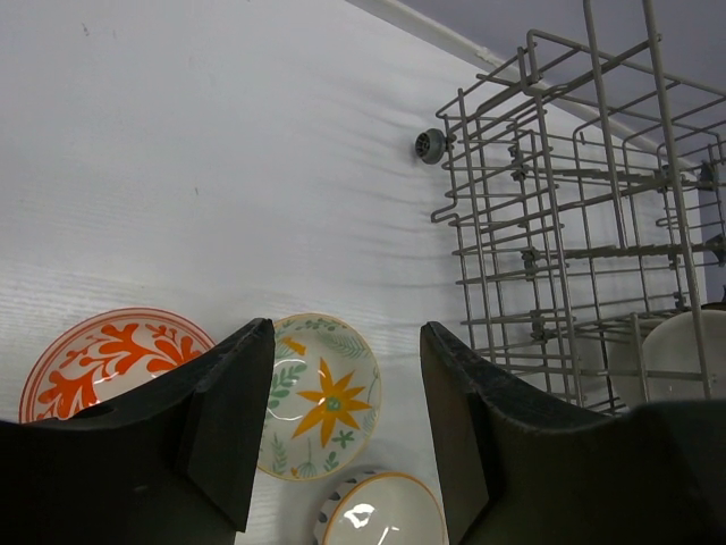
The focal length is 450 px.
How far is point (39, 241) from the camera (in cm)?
30.2
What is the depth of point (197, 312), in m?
0.346
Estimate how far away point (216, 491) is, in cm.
9.3
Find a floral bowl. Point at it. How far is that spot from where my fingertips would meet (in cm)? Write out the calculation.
Where the fingertips would meet: pixel (348, 327), depth ≈ 14.9 cm
Floral bowl: pixel (323, 403), depth ≈ 37.7 cm
Forward = object depth - fingertip depth = 37.7 - 14.9 = 22.8 cm
Right of the fingertips ≈ -3.0 cm
Down from the fingertips ≈ 8.9 cm
Total distance = sqrt(forward^2 + right^2 + down^2) = sqrt(22.8^2 + (-3.0)^2 + 8.9^2) = 24.7 cm
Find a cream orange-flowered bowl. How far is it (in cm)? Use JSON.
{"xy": [119, 349], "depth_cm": 29.9}
